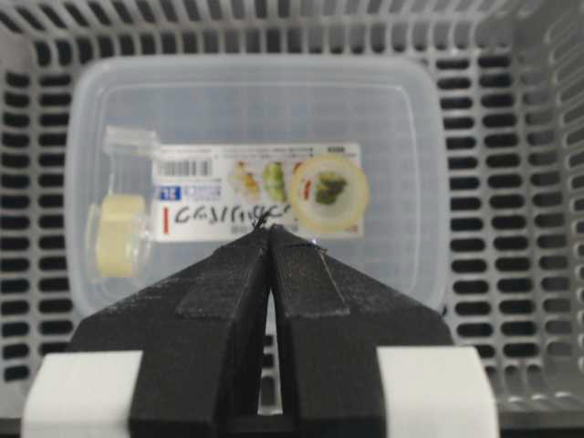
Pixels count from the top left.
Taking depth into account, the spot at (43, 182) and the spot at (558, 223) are 35.4 centimeters apart.
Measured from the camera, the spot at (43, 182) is 40.2 centimeters away.
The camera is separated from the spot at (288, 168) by 32.0 centimeters.
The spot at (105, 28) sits 40.0 centimeters from the camera.
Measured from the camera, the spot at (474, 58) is 41.1 centimeters away.
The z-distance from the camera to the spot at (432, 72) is 40.8 centimeters.
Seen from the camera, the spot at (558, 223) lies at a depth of 39.1 centimeters.
